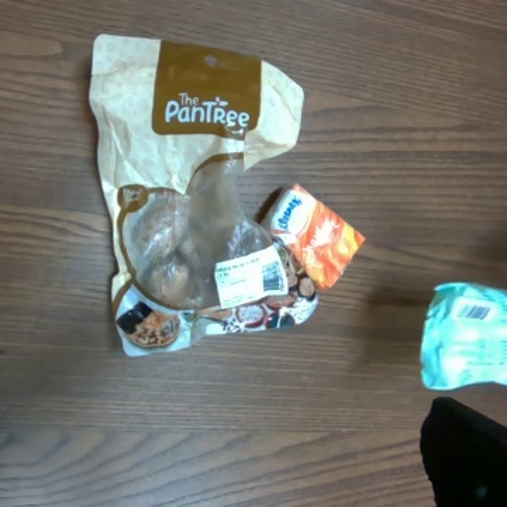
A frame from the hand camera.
Which horizontal direction in the frame leads the teal wrapper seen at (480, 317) to the orange packet?
Answer:
left
On the screen, to get to the teal wrapper, which vertical direction does the orange packet need to take?
Answer:
down
Given the teal wrapper, is the white barcode label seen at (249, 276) left or right of it in the image?
Answer:
left
